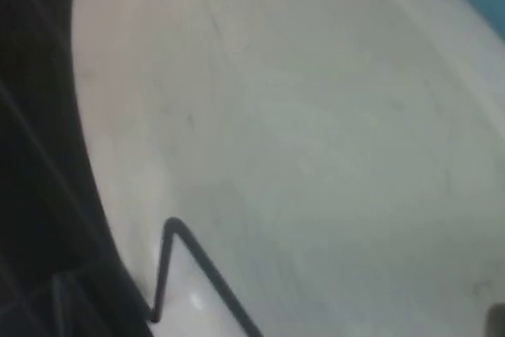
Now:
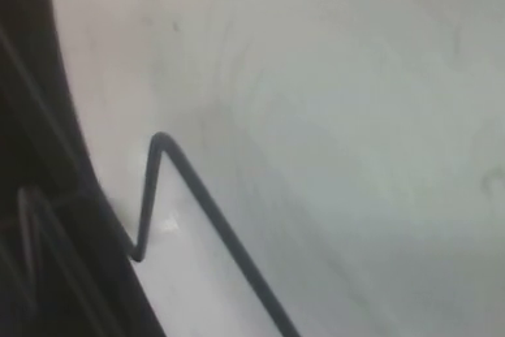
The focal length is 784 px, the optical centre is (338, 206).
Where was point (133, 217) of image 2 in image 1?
[150, 286]
